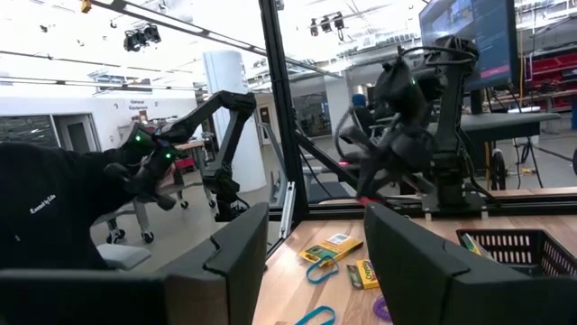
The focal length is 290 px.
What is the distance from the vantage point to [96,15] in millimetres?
4511

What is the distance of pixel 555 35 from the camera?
4.36 metres

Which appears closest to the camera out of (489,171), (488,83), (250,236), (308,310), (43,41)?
(250,236)

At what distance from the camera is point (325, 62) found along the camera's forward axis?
16.508 ft

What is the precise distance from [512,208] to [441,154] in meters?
0.18

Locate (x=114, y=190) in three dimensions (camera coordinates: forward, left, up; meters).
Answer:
(0.634, 0.378, -0.058)

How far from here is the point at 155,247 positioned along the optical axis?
117.63 inches

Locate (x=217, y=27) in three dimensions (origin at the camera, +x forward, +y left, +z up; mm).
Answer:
(3972, 963, 1848)

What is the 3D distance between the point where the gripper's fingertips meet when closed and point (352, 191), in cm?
79.6

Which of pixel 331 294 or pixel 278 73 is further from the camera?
pixel 278 73

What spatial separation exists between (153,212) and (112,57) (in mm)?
2677

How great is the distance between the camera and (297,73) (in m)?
4.95

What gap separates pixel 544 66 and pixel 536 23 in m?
0.65

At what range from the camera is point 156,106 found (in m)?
5.28

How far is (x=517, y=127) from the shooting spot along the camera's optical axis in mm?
968

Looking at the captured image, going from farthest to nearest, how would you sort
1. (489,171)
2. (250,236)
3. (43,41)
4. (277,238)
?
(43,41)
(489,171)
(277,238)
(250,236)

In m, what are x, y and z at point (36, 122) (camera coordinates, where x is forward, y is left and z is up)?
(4.435, 3.851, 0.626)

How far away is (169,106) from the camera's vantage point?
17.527 feet

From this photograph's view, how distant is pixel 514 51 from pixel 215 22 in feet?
12.75

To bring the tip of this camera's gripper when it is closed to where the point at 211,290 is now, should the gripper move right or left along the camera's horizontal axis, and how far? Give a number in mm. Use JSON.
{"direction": "left", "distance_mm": 24}

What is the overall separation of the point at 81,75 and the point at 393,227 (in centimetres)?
596.8

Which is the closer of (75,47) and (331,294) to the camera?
(331,294)

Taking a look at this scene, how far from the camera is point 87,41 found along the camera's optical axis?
14.973 ft

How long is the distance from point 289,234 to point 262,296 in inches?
9.76

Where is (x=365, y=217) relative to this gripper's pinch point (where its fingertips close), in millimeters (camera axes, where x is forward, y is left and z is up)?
(-4, -17, -1)

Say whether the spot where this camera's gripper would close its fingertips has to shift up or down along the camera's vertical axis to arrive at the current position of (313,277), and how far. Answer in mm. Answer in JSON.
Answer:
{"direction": "down", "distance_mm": 174}
